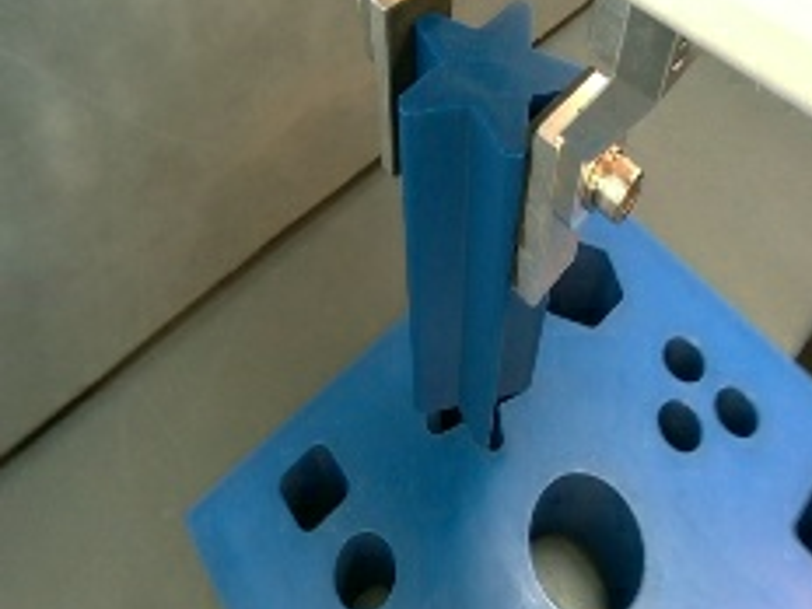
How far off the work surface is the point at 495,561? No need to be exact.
5 cm
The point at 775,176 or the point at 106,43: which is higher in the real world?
the point at 106,43
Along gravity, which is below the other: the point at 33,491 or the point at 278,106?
the point at 33,491
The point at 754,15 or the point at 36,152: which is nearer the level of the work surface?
the point at 36,152
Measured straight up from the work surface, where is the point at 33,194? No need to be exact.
6 cm
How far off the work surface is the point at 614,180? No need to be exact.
18 cm
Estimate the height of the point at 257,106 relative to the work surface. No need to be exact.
5 cm
